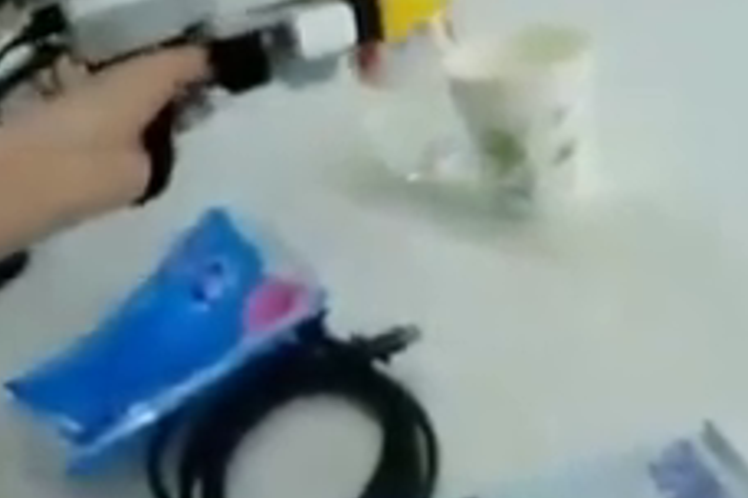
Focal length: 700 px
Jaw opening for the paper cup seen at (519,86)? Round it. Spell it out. six centimetres
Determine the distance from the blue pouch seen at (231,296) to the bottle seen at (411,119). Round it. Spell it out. fourteen centimetres
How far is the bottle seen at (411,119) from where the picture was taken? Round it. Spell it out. thirty-seven centimetres
